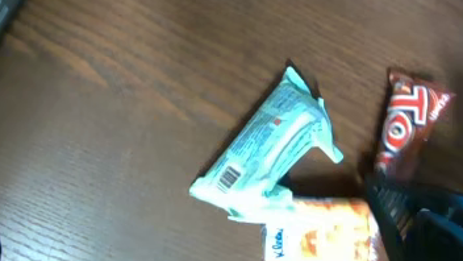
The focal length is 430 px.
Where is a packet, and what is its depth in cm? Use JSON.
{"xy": [288, 128], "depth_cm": 31.5}
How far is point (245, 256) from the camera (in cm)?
34.1
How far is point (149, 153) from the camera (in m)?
0.339
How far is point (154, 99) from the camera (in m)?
0.344
